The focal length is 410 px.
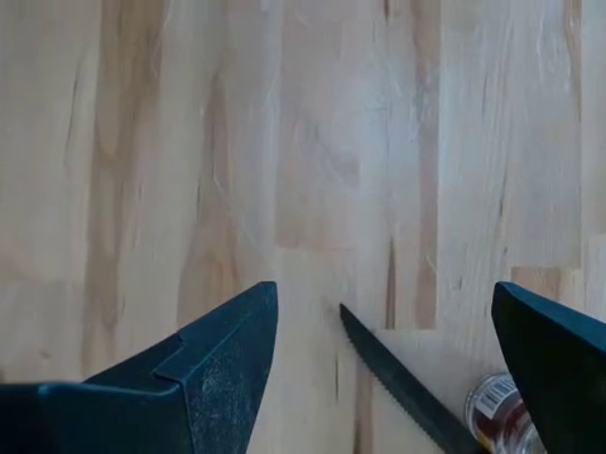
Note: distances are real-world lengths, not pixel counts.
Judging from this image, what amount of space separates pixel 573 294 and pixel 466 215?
7.9cm

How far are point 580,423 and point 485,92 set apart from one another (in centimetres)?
19.6

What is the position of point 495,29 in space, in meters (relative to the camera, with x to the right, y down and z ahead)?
(0.110, -0.113, 0.221)

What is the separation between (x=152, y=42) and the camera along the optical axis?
0.214 m

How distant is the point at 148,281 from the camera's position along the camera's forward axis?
0.686ft

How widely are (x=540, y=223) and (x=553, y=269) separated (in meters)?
0.027

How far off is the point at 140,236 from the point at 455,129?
17.3cm

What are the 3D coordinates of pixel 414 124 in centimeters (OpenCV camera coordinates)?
(6.1, -5.6, 21.7)

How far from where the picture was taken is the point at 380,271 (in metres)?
0.213

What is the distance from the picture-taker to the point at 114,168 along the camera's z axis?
0.692 feet

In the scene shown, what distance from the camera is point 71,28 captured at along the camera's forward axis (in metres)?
0.213

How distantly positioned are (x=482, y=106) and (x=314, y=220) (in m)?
0.114

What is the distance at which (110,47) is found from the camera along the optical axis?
213mm

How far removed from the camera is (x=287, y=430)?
0.684ft

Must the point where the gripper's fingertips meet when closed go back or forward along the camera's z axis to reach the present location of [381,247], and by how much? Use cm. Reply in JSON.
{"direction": "forward", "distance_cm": 10.7}

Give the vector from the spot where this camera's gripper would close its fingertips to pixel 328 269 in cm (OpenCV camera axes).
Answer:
(-0.9, 0.3, 10.5)

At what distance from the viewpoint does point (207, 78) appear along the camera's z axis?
0.215m

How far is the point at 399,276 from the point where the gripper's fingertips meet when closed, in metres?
0.111

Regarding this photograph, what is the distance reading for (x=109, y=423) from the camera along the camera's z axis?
1.79 inches

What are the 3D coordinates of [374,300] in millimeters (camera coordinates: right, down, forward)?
(38, 39, 213)

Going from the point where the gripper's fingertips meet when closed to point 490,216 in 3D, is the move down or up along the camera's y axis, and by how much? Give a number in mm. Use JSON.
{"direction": "up", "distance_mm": 25}

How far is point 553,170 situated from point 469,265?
0.075 meters
